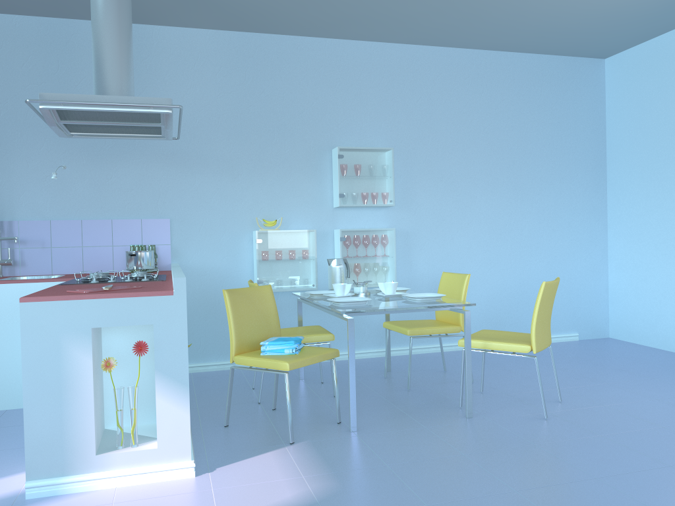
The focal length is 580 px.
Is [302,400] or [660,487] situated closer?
[660,487]

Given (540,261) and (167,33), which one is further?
(540,261)

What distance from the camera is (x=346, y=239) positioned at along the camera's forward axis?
4408mm

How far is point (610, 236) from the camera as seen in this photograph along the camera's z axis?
17.2ft

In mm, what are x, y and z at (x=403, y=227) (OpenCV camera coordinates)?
(533, -204, 4707)

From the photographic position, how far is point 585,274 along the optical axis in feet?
17.0

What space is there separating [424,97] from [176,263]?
2.36 meters

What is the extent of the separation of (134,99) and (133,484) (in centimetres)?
173

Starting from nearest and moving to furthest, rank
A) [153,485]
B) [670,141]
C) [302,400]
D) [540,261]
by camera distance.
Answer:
[153,485] → [302,400] → [670,141] → [540,261]

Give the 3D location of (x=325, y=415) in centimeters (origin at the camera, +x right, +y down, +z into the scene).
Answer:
(-7, 87, 313)

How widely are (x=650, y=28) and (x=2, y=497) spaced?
506 cm

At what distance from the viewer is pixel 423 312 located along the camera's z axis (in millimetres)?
4768

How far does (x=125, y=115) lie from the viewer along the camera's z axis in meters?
2.93

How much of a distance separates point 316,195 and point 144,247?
1331 mm

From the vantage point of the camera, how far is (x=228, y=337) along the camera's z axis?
433cm

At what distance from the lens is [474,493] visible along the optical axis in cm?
213

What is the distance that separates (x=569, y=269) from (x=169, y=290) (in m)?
3.92

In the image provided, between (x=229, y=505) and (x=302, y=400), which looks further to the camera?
(x=302, y=400)

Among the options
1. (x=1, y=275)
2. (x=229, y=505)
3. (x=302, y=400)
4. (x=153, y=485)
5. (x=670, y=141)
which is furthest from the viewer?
(x=670, y=141)

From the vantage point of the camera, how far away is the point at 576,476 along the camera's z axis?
2.26 m

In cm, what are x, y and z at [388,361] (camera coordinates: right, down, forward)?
(36, 77, 413)

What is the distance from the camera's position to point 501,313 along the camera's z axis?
4.97 m

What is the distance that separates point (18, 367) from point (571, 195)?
4.44 metres
